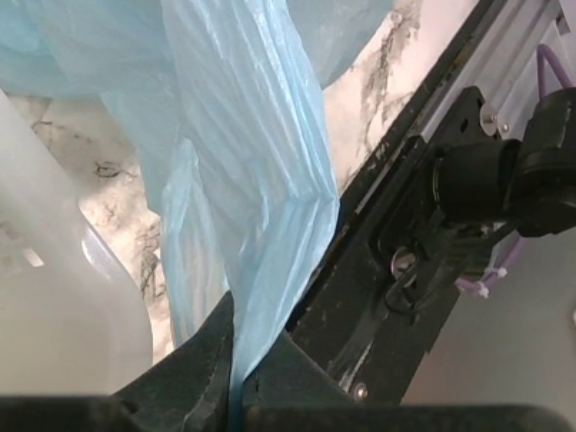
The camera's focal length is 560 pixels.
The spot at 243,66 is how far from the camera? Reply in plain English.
It's roughly 4.8 inches from the lens.
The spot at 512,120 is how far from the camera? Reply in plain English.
It's roughly 21.8 inches from the lens.
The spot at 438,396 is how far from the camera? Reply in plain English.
It's roughly 17.9 inches from the lens.
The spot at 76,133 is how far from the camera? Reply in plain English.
It's roughly 10.4 inches from the lens.
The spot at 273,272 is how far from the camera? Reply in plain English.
It's roughly 4.5 inches from the lens.
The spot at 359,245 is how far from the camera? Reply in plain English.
It's roughly 15.6 inches from the lens.
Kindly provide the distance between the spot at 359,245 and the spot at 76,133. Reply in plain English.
Approximately 8.3 inches.
